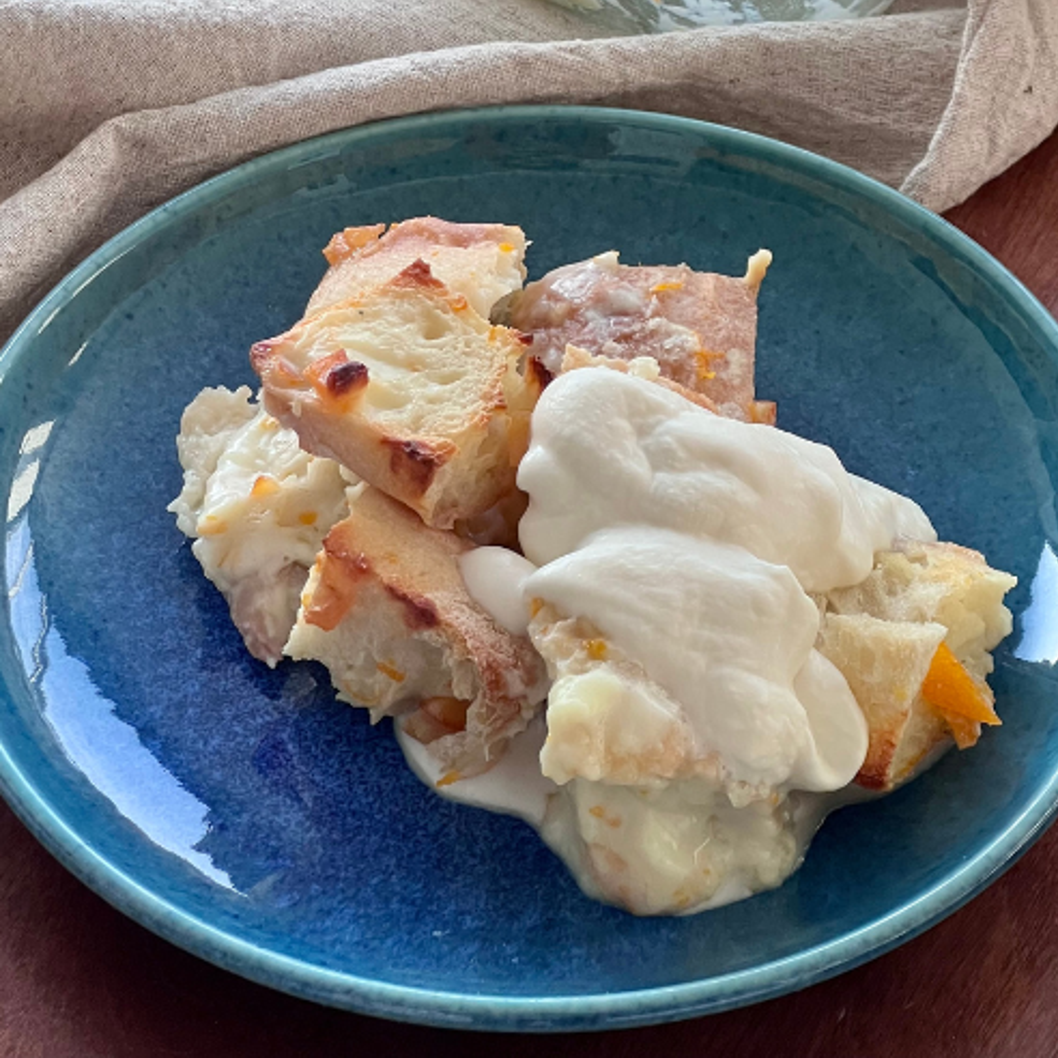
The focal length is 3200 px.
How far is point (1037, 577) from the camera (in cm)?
64.3
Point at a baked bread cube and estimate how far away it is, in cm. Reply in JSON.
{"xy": [416, 637], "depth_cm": 60.6}
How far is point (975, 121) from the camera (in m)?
0.765
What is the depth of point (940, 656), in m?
0.602
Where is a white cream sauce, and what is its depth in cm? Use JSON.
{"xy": [691, 628], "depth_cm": 58.5}
